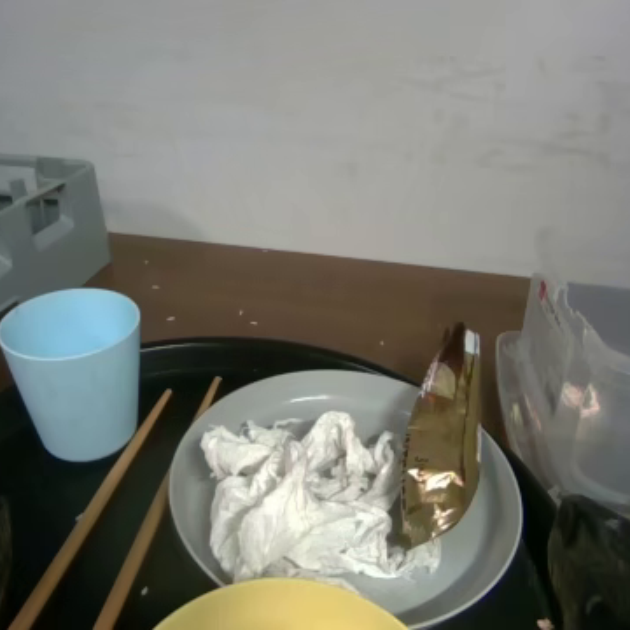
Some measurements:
> To center the plate located at <492, 527> on the gripper's axis, what sideways and vertical motion is required in centimeters? Round it. Write numbers in words.
right by eleven centimetres, down by fifteen centimetres
